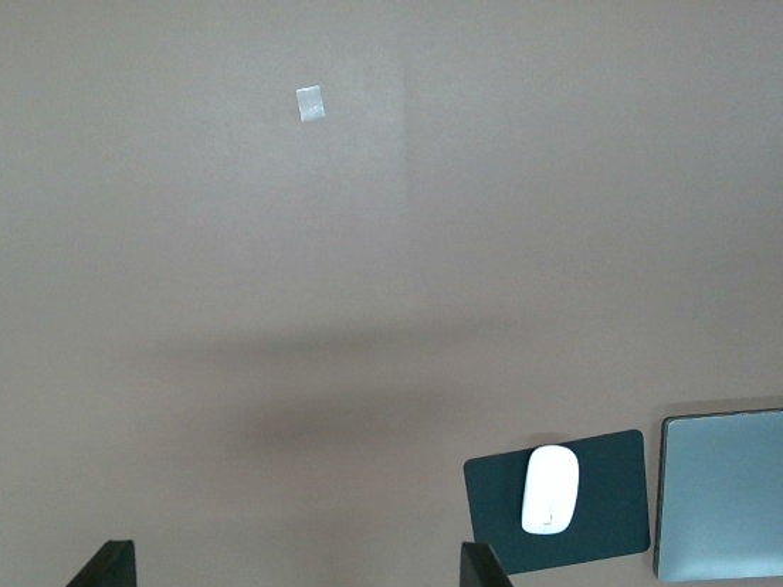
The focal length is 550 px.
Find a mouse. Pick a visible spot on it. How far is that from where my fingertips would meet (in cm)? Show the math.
Where the fingertips would meet: pixel (299, 554), depth ~ 16.4 cm
Mouse: pixel (551, 482), depth ~ 61.8 cm
Forward = object depth - fingertip depth = 61.8 - 16.4 = 45.4 cm
Right of the fingertips ~ 25.6 cm
Down from the fingertips ~ 9.2 cm
Total distance = sqrt(forward**2 + right**2 + down**2) = sqrt(45.4**2 + 25.6**2 + 9.2**2) = 52.9 cm
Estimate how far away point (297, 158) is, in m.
0.552
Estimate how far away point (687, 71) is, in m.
0.527
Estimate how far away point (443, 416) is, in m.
0.617
